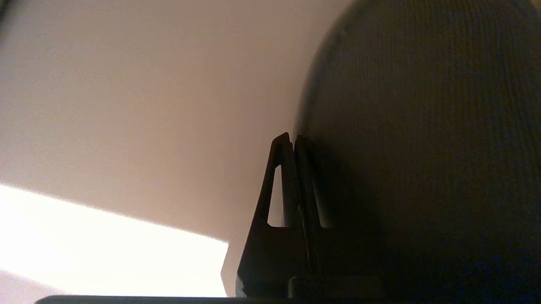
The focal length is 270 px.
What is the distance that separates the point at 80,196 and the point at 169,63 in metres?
0.077

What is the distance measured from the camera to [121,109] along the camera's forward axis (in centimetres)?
13.1

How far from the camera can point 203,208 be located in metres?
0.125

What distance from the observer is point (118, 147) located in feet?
0.427

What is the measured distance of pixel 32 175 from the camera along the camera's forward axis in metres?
0.132

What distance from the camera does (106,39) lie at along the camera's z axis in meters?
0.133

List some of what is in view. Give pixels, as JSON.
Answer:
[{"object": "slipper", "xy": [423, 139]}]

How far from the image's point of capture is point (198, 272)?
4.83 inches

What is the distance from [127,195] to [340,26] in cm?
12.6

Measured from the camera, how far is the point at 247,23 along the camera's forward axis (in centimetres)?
12.8

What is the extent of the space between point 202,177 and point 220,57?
57 millimetres

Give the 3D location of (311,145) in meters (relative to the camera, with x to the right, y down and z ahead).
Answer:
(0.017, -0.004, 0.118)

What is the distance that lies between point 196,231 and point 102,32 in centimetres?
10.8

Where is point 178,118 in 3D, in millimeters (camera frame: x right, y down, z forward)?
(-44, -16, 129)

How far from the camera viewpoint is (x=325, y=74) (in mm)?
120
